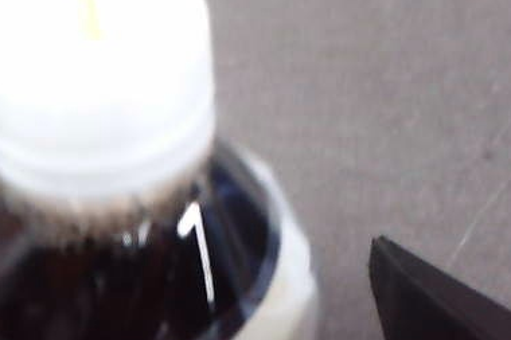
tool tip to the bottle near (127, 290), distance please
Give it in centimetres. Number only. 4.8
